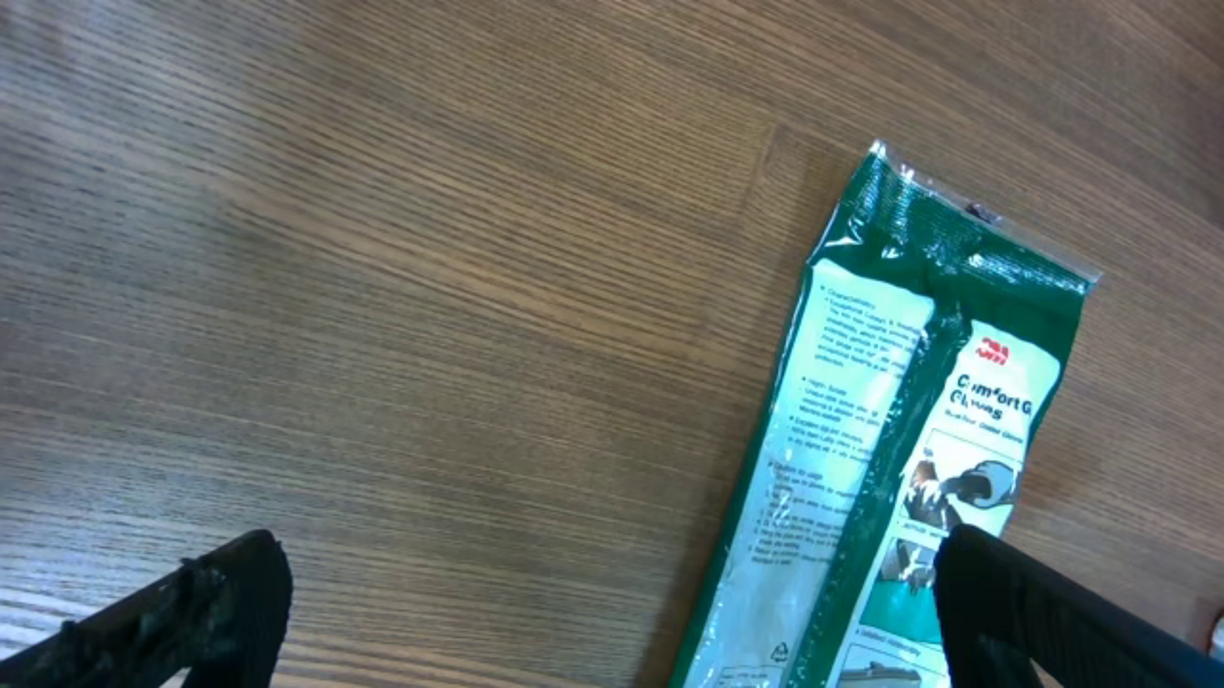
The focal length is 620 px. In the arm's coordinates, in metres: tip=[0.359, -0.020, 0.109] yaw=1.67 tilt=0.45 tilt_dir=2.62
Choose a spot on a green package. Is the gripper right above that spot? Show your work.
Green package: pixel (928, 337)
Going straight down, the gripper lands at: (509, 412)
Error right in the image ≈ 0.160 m
Error up in the image ≈ 0.026 m
Image right, in the arm's axes = (cos(yaw), sin(yaw)) = (cos(1.67), sin(1.67)) = (-0.099, 0.995)
Image up, in the arm's axes = (-sin(yaw), cos(yaw)) = (-0.995, -0.099)
Move = error right × image right + error up × image up = 0.160 × (-0.099, 0.995) + 0.026 × (-0.995, -0.099) = (-0.042, 0.157) m
Target = tip + move = (0.359, -0.020) + (-0.042, 0.157) = (0.317, 0.137) m
Distance to move = √((-0.042)² + 0.157²) = 0.163 m
Lined up (within 0.02 m)? 0.163 ≥ 0.02, so no
